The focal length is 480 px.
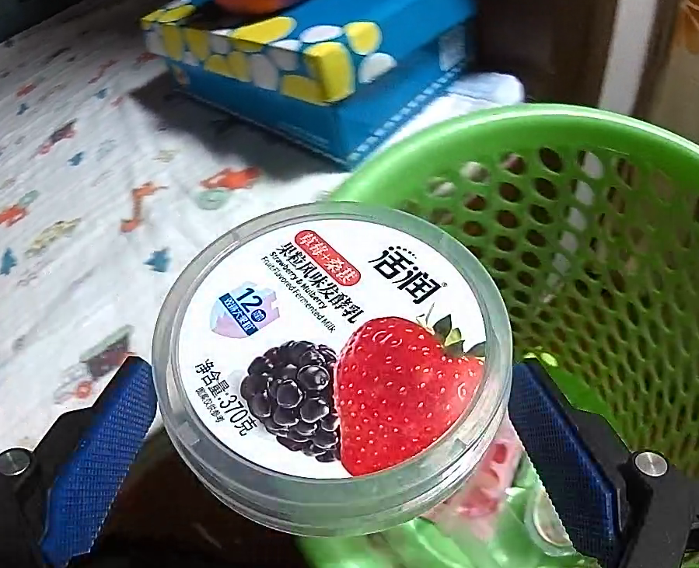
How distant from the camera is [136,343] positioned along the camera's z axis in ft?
0.768

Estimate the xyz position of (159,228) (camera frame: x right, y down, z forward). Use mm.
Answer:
(-121, -34, 286)

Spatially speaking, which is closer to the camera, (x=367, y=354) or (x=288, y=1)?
(x=367, y=354)

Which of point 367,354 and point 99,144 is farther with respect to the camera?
point 99,144

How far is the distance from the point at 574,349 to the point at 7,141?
1.928 feet

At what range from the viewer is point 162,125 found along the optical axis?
14.43 inches

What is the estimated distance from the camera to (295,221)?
5.31 inches

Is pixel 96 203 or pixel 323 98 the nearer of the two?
pixel 323 98

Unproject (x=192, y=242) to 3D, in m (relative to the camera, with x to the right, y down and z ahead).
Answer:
(-0.093, -0.024, 0.273)

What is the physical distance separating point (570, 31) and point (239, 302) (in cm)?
29.6

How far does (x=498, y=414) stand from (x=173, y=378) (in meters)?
0.075

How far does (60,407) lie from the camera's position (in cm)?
21.5

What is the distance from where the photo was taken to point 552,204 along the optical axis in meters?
0.266

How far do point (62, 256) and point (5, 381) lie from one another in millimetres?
99

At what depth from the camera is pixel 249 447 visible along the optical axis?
0.097 m

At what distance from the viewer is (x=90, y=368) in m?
0.229

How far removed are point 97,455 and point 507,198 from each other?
247mm

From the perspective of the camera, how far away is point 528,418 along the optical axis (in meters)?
0.103

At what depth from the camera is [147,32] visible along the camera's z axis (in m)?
0.334

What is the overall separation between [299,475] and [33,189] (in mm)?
382

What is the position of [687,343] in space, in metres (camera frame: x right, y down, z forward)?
(0.217, 0.044, 0.252)

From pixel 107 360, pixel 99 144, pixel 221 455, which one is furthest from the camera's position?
pixel 99 144

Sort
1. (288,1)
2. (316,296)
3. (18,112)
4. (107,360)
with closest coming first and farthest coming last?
(316,296) → (107,360) → (288,1) → (18,112)
